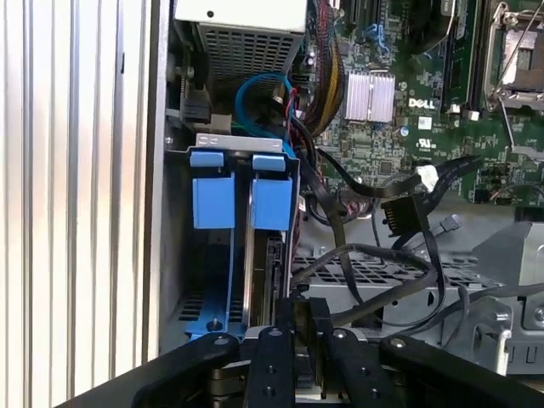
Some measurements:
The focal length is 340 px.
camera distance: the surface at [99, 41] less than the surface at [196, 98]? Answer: No.
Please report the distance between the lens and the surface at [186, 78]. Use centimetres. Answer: 18
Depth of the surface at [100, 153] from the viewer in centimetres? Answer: 31
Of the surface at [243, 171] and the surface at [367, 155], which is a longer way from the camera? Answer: surface at [367, 155]
